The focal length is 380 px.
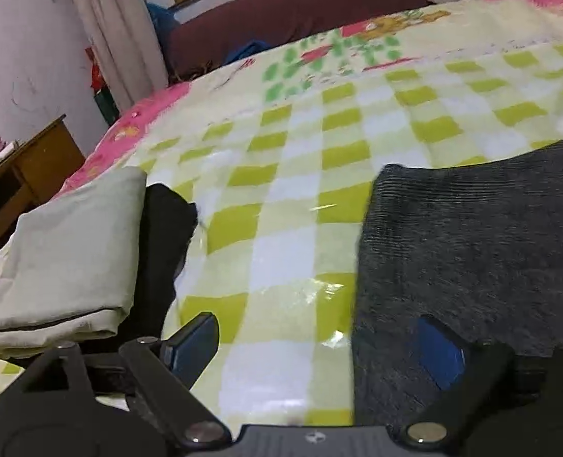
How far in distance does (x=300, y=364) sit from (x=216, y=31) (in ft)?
7.45

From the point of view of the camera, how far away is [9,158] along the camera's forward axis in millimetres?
1168

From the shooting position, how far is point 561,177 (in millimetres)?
200

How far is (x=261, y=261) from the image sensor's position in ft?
1.01

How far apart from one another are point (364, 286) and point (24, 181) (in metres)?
1.48

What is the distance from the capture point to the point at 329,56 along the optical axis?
0.83m

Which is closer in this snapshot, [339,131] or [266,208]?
[266,208]

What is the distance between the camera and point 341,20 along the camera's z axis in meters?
1.89

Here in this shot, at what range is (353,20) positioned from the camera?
1878 millimetres

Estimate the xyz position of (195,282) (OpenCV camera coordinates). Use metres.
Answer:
(-0.074, 0.046, 0.319)

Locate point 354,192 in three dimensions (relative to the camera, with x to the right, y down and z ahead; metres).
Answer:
(0.066, -0.033, 0.342)

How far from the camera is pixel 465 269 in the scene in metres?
0.18

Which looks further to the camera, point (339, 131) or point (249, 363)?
point (339, 131)

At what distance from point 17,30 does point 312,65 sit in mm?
2005

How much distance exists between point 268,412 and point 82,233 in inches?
10.12

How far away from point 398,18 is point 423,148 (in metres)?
0.87

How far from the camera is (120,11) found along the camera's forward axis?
198.3 centimetres

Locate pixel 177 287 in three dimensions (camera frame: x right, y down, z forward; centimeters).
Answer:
(-9.1, 5.1, 32.0)

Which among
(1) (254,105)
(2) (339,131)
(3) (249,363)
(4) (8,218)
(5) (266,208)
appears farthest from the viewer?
(4) (8,218)

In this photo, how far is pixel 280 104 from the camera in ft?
2.15

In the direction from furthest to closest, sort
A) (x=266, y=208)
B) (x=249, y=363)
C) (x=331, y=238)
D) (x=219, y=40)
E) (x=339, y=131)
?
1. (x=219, y=40)
2. (x=339, y=131)
3. (x=266, y=208)
4. (x=331, y=238)
5. (x=249, y=363)

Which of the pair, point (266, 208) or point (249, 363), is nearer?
point (249, 363)

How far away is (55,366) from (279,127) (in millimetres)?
523
